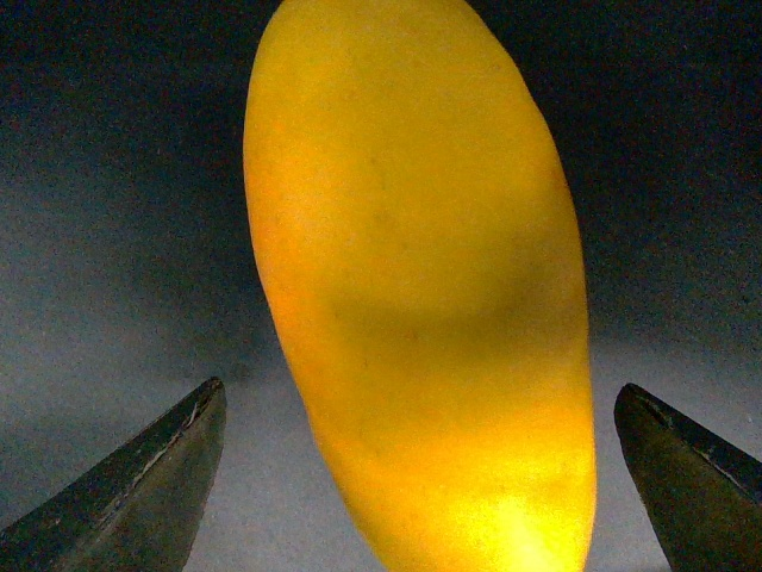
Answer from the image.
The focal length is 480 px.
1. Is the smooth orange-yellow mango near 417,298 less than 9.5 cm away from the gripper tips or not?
Yes.
